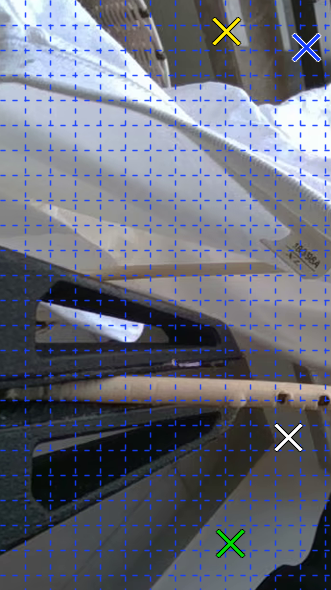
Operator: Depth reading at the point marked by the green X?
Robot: 1.34 m
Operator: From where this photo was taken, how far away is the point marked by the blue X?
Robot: 0.76 m
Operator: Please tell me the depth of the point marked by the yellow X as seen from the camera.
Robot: 0.72 m
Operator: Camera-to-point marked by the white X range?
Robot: 1.41 m
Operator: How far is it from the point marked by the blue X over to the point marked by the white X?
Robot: 0.91 m
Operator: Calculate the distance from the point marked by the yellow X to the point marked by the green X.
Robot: 1.05 m
